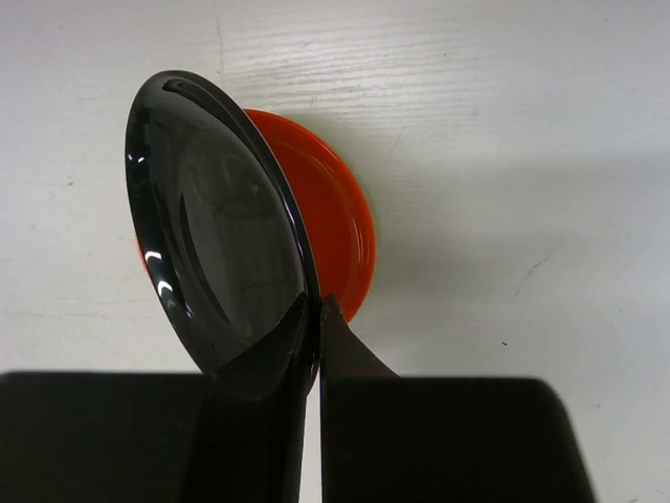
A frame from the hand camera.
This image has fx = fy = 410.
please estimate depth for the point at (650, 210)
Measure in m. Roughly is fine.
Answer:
About 0.21 m.
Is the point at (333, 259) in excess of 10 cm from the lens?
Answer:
Yes.
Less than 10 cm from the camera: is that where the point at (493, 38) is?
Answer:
No.
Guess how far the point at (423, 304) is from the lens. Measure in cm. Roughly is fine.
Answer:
About 25 cm.
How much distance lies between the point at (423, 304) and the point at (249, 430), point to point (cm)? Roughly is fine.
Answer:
They're about 21 cm apart.
